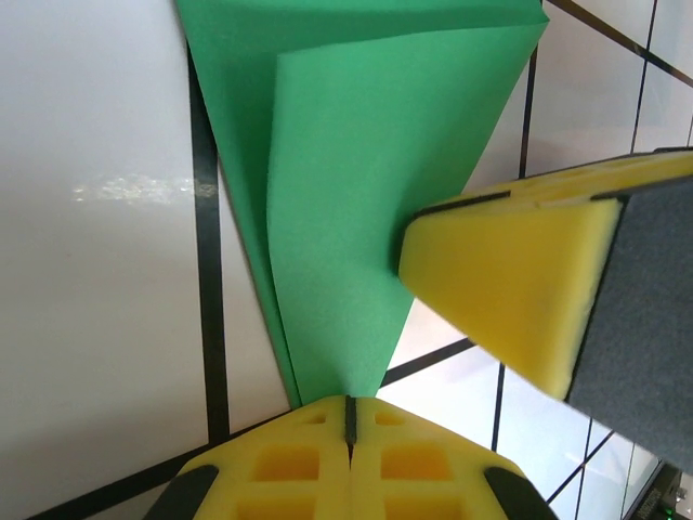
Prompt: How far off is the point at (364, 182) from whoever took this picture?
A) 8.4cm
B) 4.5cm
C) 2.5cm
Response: A

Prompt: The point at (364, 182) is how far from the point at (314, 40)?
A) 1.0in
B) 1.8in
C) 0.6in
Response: A

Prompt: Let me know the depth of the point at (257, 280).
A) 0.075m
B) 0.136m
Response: A

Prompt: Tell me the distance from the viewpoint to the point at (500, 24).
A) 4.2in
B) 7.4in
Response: A

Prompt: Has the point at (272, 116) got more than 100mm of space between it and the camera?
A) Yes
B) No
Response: B

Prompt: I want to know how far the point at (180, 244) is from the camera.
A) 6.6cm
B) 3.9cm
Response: A

